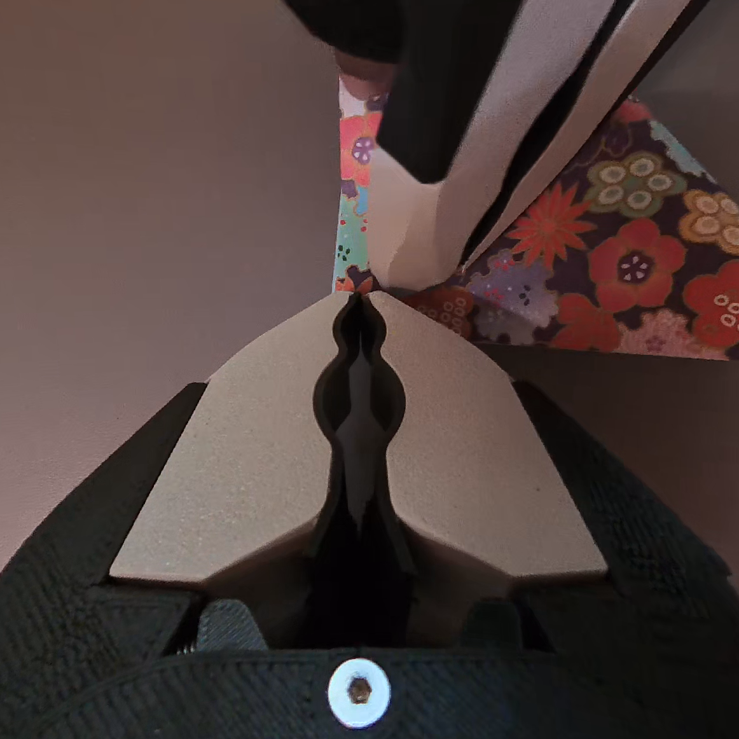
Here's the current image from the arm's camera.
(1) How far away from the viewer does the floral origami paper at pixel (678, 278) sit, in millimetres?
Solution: about 111 millimetres
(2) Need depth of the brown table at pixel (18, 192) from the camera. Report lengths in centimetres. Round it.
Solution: about 15 centimetres
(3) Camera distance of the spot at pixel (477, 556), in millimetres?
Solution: about 67 millimetres
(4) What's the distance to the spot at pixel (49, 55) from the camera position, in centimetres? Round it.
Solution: about 15 centimetres
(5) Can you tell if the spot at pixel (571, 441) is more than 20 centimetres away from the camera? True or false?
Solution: false
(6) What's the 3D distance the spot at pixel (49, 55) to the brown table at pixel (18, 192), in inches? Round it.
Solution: about 2 inches
